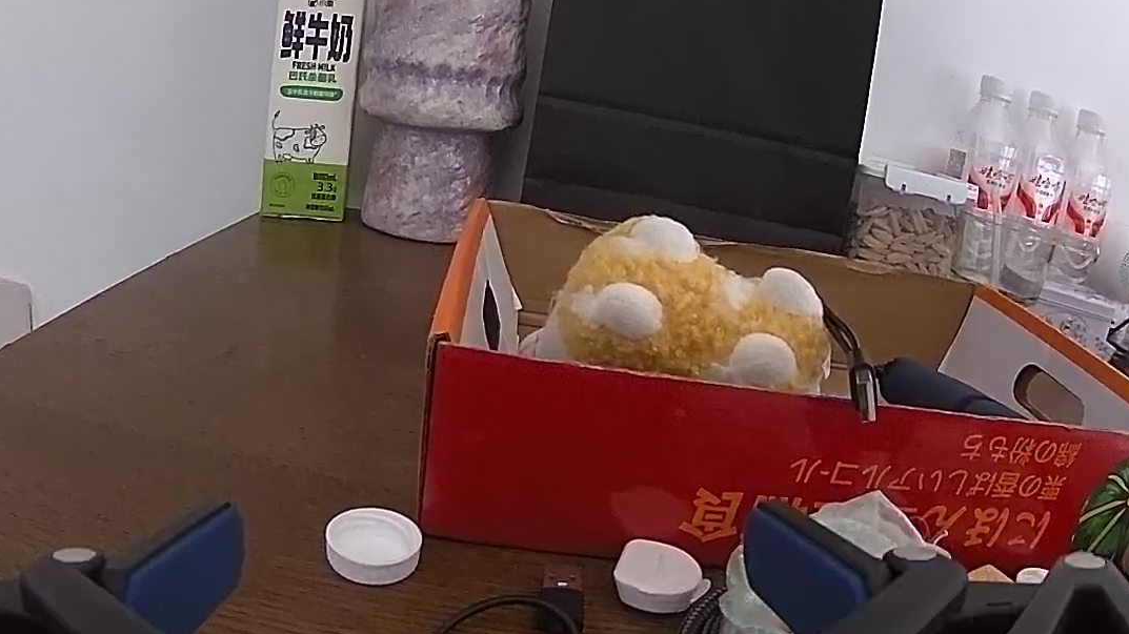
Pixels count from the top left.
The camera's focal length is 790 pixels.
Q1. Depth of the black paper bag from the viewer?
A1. 55.2 cm

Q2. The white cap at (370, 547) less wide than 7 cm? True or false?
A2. true

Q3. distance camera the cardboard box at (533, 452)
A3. 23.9 cm

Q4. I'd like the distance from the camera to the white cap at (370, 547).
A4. 23.2 cm

